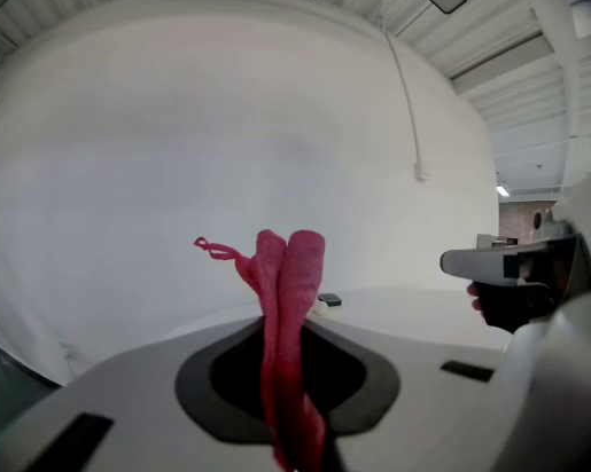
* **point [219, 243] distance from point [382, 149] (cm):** 75
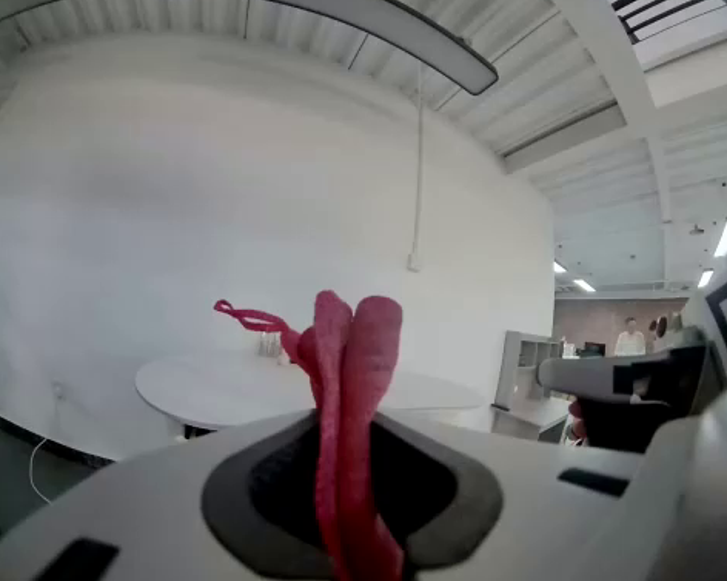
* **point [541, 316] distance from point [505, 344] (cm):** 63
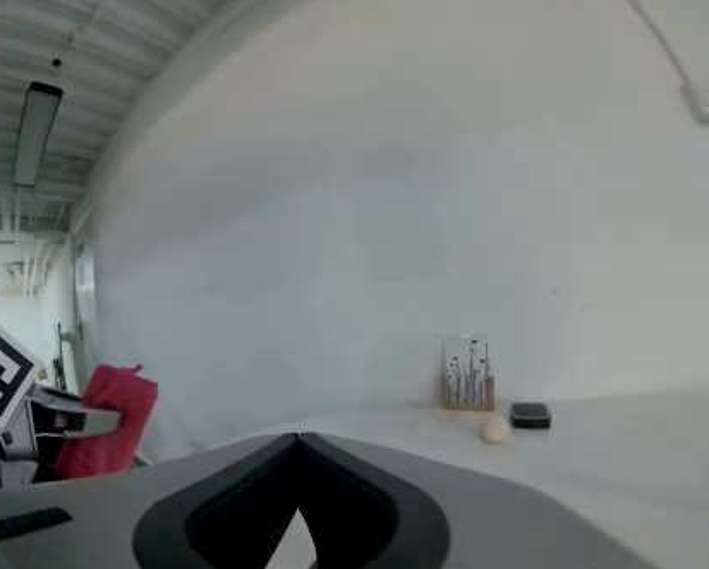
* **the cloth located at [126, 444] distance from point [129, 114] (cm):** 195
